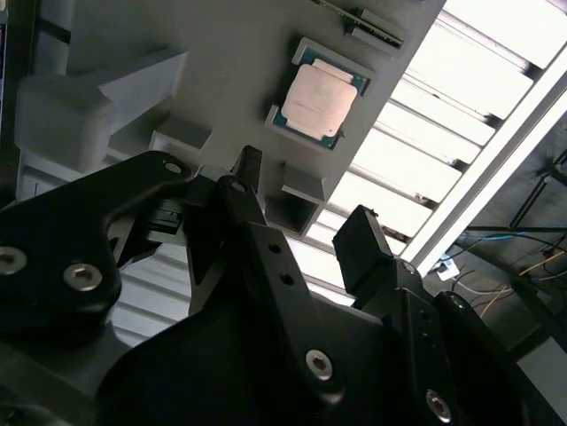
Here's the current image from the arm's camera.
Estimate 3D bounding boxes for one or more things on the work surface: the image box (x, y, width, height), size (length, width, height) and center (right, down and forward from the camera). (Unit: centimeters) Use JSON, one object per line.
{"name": "gray plastic block", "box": [282, 164, 43, 40], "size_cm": [3.2, 0.6, 4.4], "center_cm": [1.5, -2.4, 26.6]}

